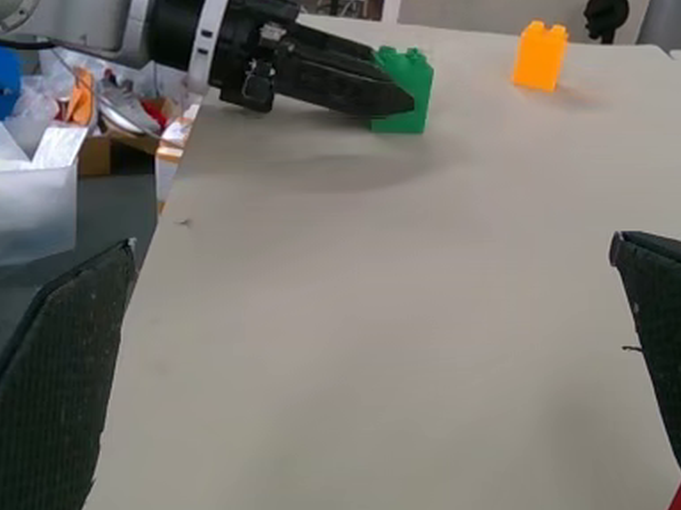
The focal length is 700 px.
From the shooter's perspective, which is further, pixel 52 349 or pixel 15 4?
pixel 15 4

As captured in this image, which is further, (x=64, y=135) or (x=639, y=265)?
(x=64, y=135)

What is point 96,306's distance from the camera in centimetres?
8.7

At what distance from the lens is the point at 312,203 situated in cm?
31.2

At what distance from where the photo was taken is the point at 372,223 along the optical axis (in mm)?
303

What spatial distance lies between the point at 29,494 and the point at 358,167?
290 millimetres

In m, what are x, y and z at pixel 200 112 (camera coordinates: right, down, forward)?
(-0.077, -0.079, 0.384)

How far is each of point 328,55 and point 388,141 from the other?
58 mm

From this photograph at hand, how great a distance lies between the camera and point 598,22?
1.110 metres

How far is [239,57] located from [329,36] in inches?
2.03

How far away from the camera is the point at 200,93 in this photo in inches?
14.49

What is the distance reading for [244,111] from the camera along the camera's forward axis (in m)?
0.396

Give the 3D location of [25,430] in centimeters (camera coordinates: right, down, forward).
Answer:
(-3.0, 1.7, 6.8)

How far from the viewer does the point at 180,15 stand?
356 mm

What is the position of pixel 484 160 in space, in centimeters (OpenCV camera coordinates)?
(7.7, -5.1, 37.2)

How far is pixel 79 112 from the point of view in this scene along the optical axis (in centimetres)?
179.3

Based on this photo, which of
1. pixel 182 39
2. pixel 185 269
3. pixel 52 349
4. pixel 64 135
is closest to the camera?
pixel 52 349

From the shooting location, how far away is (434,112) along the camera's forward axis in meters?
0.427

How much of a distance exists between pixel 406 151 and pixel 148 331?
19.4 centimetres

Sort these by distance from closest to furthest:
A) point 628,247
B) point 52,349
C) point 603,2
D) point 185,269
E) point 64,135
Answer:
point 52,349
point 628,247
point 185,269
point 603,2
point 64,135

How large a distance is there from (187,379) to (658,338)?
0.145 m

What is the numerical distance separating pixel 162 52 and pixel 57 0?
5.7 cm

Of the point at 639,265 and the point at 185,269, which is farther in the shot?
the point at 185,269
